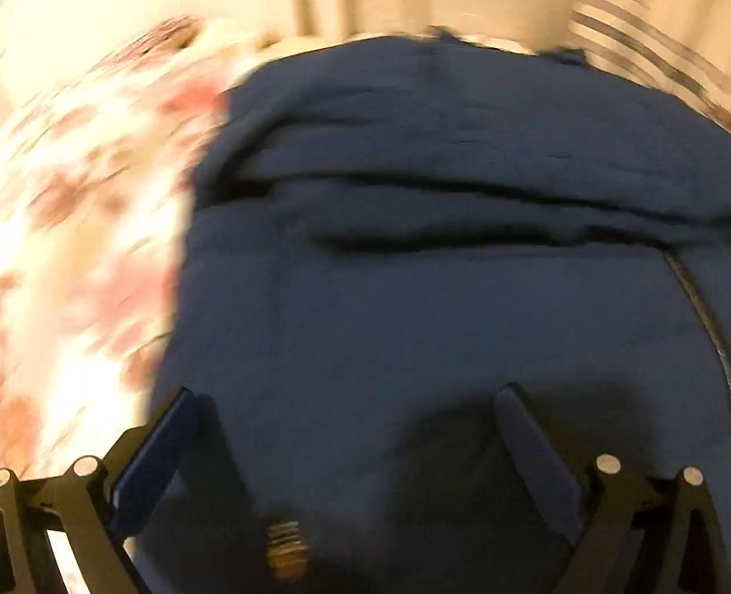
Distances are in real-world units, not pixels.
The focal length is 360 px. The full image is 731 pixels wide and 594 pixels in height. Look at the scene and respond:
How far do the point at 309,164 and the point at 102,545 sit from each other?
0.464ft

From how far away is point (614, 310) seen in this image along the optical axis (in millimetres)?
126

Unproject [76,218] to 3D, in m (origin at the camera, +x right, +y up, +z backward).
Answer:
(-0.189, 0.051, -0.175)

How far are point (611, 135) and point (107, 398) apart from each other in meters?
0.29

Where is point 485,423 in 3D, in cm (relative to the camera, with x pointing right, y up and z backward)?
(3.9, -4.1, -10.7)

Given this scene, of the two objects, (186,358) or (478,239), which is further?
(478,239)

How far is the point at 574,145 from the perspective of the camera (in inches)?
5.58

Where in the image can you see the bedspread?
(33, 255)

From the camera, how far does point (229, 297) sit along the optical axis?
13.7 cm

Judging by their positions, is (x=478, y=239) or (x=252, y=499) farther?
(x=478, y=239)

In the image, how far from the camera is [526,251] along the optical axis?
5.73 inches

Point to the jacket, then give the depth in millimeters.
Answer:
(463, 279), 139 millimeters

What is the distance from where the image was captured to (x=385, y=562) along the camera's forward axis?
0.09 m

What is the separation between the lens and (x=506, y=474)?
97 mm

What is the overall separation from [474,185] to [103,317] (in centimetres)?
19.5

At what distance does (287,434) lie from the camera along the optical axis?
4.27 inches

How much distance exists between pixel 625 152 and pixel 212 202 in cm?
21.9

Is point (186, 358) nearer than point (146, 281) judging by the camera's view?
Yes

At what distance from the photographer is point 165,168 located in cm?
22.3
